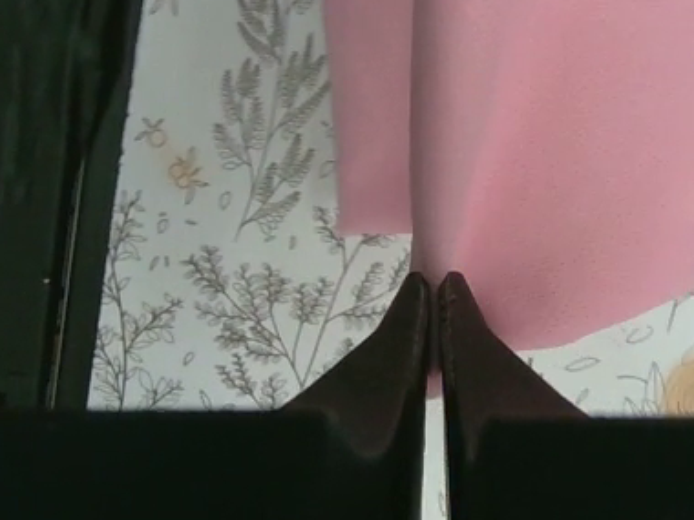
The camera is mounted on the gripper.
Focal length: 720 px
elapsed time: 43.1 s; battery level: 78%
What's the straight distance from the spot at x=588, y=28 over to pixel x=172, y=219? roughly 15.3 centimeters
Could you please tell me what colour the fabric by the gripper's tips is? The fabric is pink.
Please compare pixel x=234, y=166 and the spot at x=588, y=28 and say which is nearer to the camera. the spot at x=588, y=28
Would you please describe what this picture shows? A dark two-fingered gripper is at a piece of cloth lying on a pale surface printed with leafy plant sprigs, with a dark object along the left edge.
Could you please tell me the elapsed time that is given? The elapsed time is 43.1 s.
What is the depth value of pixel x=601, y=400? roughly 27.4 centimeters
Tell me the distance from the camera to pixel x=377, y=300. roughly 26.5 centimeters
